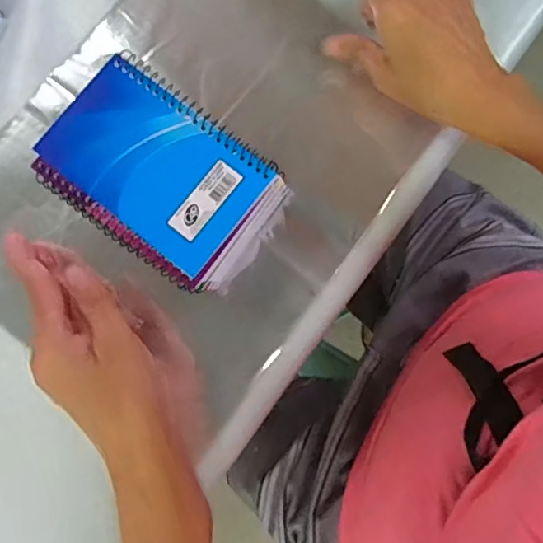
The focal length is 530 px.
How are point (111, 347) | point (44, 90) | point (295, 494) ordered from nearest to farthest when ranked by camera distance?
point (111, 347)
point (44, 90)
point (295, 494)

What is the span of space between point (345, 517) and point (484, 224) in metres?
0.30

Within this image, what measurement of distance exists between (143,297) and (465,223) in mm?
328

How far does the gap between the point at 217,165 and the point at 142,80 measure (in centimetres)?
7.4

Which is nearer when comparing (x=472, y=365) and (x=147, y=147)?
(x=147, y=147)

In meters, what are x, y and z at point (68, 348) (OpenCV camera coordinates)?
(-0.114, 0.040, 0.319)

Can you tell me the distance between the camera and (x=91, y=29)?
0.39m

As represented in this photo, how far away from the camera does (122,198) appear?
0.32m

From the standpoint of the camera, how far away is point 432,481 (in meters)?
0.39

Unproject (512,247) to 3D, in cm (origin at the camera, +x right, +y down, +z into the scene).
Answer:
(24.3, -2.6, 51.9)

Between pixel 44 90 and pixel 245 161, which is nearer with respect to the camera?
pixel 245 161

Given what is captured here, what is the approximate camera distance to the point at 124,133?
12.92 inches

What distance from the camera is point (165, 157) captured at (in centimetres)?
32.6

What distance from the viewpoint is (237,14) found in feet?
1.26

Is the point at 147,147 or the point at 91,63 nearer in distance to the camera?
the point at 147,147

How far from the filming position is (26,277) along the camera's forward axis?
33.1 centimetres

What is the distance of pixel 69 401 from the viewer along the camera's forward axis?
12.51 inches

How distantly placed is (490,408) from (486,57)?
23.8cm

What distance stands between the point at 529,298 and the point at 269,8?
1.079ft

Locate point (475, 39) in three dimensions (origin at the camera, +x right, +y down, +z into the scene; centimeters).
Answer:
(12.6, -14.4, 30.1)

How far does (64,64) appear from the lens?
0.39m

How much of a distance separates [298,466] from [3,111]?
0.40 metres

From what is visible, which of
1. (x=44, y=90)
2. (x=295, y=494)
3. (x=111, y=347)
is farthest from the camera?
(x=295, y=494)
